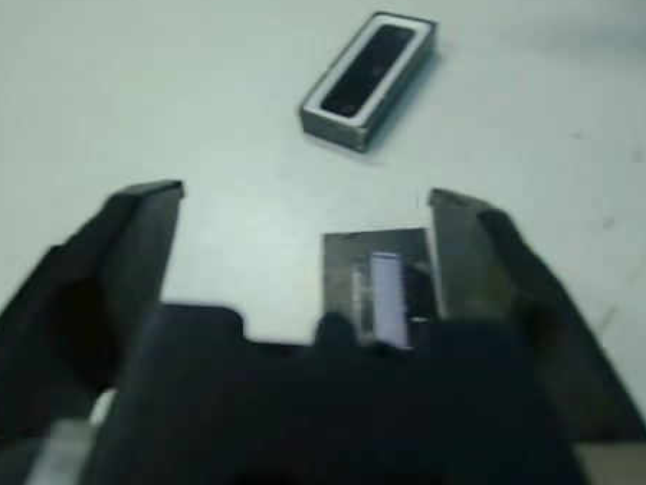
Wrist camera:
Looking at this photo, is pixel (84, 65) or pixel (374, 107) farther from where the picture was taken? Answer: pixel (84, 65)
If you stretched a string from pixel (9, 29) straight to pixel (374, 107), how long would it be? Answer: 414 millimeters
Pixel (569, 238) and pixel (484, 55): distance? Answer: 145 millimeters
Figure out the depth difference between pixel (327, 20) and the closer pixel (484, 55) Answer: 46 millimeters
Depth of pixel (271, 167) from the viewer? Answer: 275 millimeters
